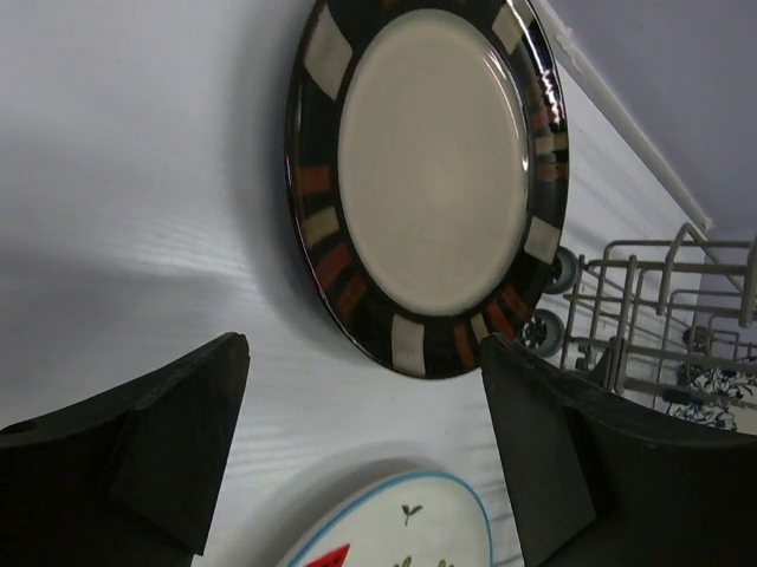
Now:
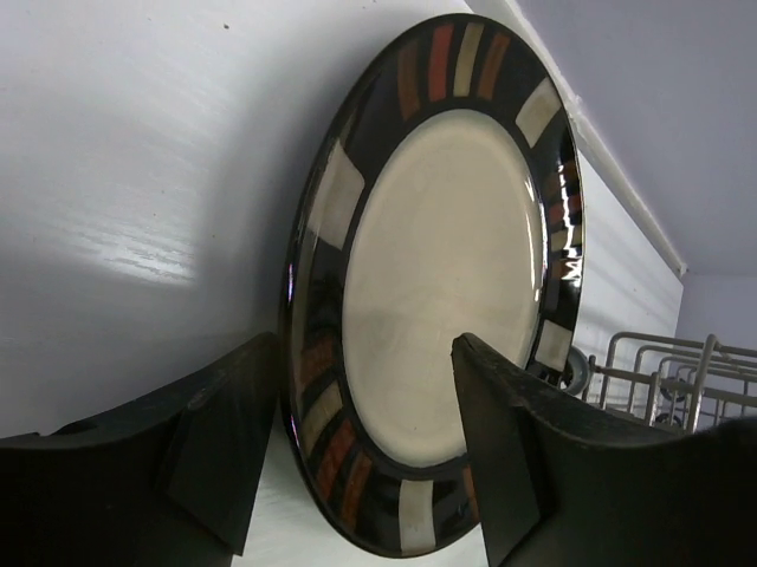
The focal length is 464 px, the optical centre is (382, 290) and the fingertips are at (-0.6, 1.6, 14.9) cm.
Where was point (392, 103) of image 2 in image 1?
out of view
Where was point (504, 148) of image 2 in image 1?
[483, 51]
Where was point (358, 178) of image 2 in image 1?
[346, 46]
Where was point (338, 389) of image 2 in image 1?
[336, 214]
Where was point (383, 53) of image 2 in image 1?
out of view
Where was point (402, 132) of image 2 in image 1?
[383, 20]
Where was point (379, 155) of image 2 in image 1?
[364, 32]
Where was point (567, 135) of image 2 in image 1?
[543, 44]
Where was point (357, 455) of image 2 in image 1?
[354, 274]
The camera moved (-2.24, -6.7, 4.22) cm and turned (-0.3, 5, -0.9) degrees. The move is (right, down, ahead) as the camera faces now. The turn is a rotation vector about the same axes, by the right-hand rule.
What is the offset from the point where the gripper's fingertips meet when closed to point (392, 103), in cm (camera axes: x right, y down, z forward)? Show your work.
Same point in image 1: out of view, so can't triangulate
Depth by eye ≈ 14.9 cm
Right of the camera = (x - centre x) * depth / focal length = (392 - 382) * 14.9 / 464 = 0.3 cm
Down from the camera = (y - centre y) * depth / focal length = (103 - 290) * 14.9 / 464 = -6.0 cm
Offset = (right, down, depth) - fingertips = (0.3, -6.0, 14.9) - (-0.6, 1.6, 14.9) = (0.9, -7.6, 0.0) cm
Would closing now pinch that exact spot? no
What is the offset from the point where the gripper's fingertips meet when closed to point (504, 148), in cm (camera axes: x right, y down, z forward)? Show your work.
Same point in image 1: (483, 51)
Lens distortion: small
Without the rotation = (483, 51) rotated by (0.3, -5, 0.9) degrees = (445, 53)
Parallax in y = 53 - 148 = -95 px
Pixels from centre = 53 - 290 = -237 px
Depth = (focal length * move down - pixels from centre * move ahead) / parallax = (464 * (-6.7) - (-237) * 4.22) / (-95) = (-3108.8 - (-1000.14)) / (-95) = -2108.66 / (-95) = 22.2 cm
Right of the camera = (x - centre x) * depth / focal length = (504 - 382) * 22.2 / 464 = 5.8 cm
Down from the camera = (y - centre y) * depth / focal length = (148 - 290) * 22.2 / 464 = -6.8 cm
Offset = (right, down, depth) - fingertips = (5.8, -6.8, 22.2) - (-0.6, 1.6, 14.9) = (6.4, -8.4, 7.3) cm
Would closing now pinch that exact spot? no
